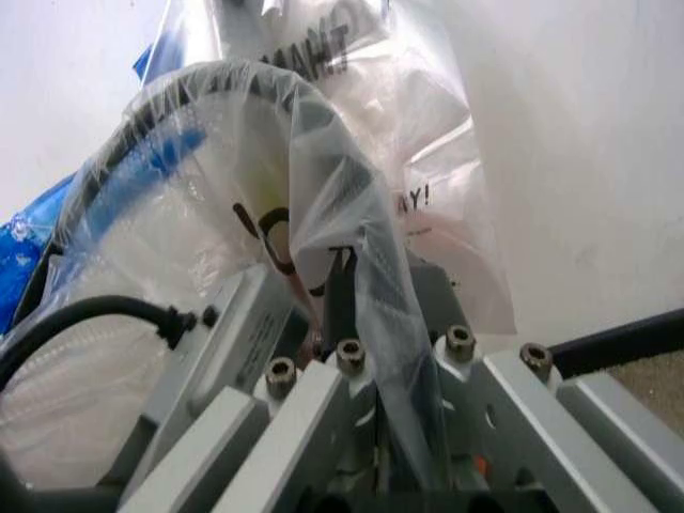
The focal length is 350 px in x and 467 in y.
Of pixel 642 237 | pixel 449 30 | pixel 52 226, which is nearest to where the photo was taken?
pixel 52 226

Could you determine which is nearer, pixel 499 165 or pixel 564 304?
pixel 499 165

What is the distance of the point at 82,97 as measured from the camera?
0.422 m

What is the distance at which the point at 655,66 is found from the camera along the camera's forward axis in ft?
1.221

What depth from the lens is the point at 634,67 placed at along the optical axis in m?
0.373

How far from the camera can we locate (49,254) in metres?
0.177

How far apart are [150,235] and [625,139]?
0.497m

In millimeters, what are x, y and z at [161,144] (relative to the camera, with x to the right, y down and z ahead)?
(-80, -39, 158)

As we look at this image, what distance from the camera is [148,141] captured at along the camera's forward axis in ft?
0.522

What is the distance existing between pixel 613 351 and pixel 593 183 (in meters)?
0.206

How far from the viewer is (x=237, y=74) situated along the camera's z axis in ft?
0.433

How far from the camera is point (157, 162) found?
0.534 feet

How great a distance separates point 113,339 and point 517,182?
432 millimetres

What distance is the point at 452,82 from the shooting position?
0.300 meters

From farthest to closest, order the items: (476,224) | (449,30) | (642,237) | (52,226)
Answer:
(642,237)
(449,30)
(476,224)
(52,226)

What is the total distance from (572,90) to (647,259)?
214 millimetres

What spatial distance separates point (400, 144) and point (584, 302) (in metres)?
0.349

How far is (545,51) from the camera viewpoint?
1.225ft

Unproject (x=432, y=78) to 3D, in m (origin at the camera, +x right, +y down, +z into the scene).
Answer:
(0.084, -0.119, 0.303)

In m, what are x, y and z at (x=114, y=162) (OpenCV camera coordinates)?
(-0.107, -0.035, 0.166)

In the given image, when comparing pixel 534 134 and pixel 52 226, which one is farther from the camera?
pixel 534 134

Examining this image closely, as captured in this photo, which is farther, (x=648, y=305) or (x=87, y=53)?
(x=648, y=305)

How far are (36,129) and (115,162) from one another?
400 millimetres
